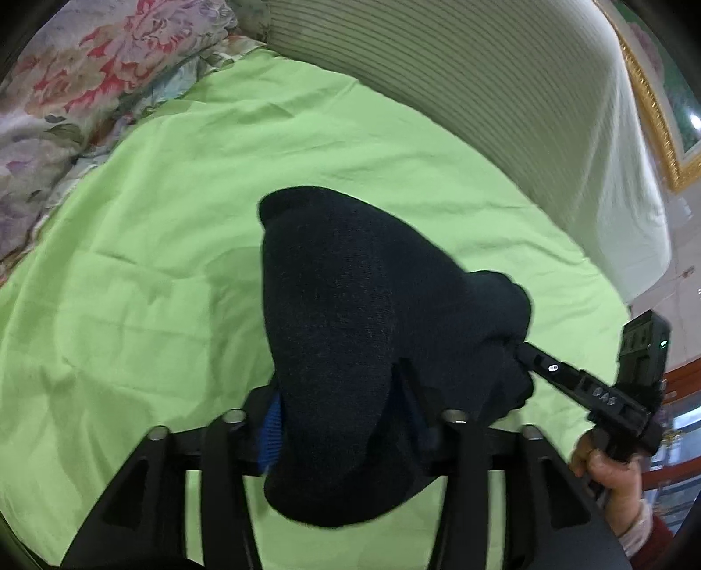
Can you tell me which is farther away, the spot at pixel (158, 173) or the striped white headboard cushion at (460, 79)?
striped white headboard cushion at (460, 79)
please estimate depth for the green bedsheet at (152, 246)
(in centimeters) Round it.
16
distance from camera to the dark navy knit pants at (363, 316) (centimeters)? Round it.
9
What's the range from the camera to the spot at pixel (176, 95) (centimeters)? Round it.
21
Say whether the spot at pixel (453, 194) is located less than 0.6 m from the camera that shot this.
yes
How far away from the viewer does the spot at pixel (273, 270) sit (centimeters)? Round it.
11
